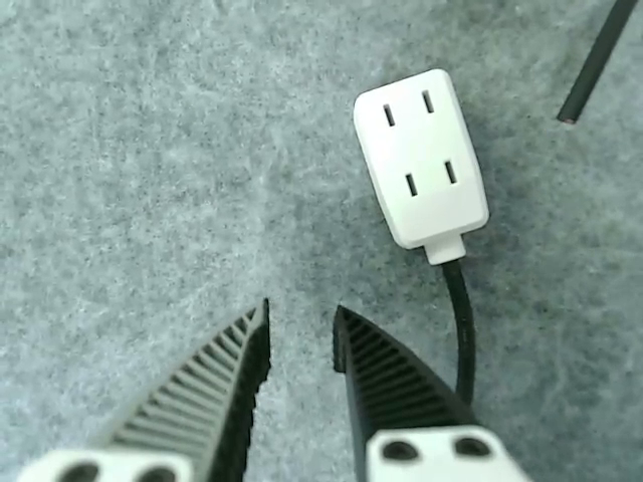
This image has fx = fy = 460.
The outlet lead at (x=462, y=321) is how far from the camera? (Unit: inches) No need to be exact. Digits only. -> 5
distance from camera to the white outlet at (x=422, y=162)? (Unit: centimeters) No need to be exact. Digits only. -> 12
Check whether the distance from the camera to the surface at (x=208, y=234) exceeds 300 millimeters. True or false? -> False
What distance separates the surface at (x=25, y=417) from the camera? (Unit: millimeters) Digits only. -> 150
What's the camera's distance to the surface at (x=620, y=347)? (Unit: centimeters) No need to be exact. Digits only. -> 14
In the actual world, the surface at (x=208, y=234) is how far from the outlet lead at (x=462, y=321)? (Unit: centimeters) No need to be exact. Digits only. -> 8
